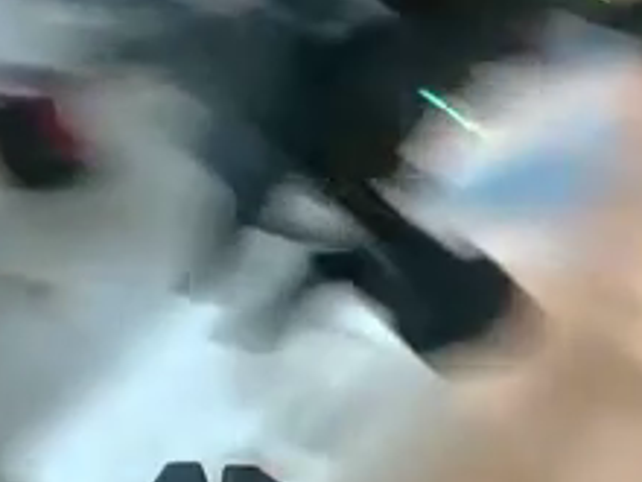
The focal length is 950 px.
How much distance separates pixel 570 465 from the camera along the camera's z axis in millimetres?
448

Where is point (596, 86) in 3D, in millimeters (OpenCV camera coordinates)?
(184, -104, 719)

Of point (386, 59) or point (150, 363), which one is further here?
point (150, 363)

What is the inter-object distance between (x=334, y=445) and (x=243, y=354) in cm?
7.6

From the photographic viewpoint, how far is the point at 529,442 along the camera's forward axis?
469 millimetres

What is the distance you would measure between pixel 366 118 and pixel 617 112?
39.1 centimetres

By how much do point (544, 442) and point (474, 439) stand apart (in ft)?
0.110

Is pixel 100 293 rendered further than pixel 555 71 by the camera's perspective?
Yes

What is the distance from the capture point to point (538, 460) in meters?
0.458

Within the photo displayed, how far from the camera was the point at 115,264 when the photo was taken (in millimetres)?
2726

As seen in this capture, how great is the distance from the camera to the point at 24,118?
3.201 metres

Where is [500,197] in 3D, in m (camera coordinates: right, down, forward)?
(0.107, -0.025, 0.629)

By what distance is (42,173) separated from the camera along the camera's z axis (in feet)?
10.907

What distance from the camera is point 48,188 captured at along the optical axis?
3.358 meters

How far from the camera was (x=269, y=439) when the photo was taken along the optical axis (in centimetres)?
52.5

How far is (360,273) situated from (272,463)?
178mm

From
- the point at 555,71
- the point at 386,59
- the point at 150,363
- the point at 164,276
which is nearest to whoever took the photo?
the point at 386,59

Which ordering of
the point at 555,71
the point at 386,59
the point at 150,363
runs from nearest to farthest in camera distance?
1. the point at 386,59
2. the point at 150,363
3. the point at 555,71

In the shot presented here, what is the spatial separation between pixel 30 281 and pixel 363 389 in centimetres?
250.3

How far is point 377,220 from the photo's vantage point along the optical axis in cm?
36.8

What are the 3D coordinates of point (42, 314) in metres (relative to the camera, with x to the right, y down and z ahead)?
(-0.811, 0.209, 2.663)

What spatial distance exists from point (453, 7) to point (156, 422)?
0.911 feet
